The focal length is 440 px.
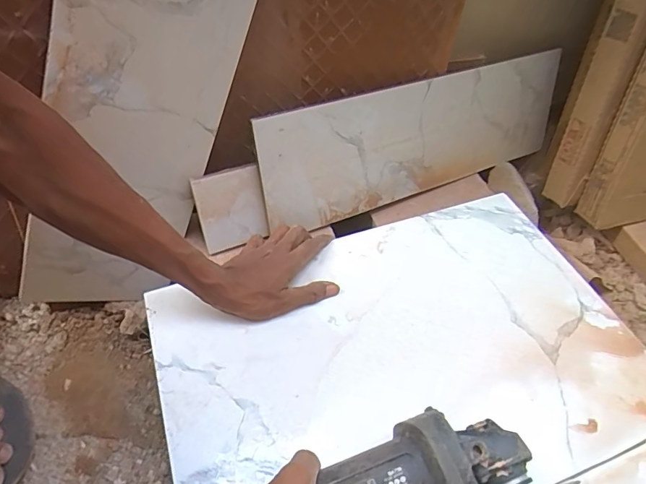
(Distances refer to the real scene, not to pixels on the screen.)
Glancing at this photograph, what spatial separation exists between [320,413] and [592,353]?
0.960 ft

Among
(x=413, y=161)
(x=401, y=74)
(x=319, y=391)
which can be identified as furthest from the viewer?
(x=413, y=161)

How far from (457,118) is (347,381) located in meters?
0.381

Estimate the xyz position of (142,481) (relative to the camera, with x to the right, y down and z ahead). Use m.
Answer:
(-0.183, 0.244, 0.449)

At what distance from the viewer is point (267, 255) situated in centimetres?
49.9

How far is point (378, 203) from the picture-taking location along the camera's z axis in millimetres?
617

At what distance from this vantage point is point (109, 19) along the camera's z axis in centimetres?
37.2

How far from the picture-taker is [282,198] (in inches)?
21.32

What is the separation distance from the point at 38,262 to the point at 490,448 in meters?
0.477

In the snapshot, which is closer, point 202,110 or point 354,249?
point 202,110

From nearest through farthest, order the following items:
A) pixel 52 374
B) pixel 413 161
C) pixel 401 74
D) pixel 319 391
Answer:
pixel 319 391 < pixel 52 374 < pixel 401 74 < pixel 413 161

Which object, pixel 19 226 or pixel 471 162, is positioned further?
pixel 471 162

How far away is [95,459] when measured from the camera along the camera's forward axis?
44.7 centimetres

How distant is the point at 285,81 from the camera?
19.39 inches

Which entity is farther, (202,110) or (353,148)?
(353,148)

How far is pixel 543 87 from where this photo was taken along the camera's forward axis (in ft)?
2.146

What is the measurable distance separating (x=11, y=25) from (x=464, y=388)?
51.5 centimetres

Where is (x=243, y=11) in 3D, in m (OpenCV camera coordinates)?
(-0.076, -0.220, 0.421)

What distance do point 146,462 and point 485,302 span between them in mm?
404

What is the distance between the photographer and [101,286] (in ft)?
1.752

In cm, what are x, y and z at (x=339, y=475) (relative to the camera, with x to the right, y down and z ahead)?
(1.2, 17.5, 33.0)

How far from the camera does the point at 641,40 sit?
1.651 ft

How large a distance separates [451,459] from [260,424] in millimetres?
179
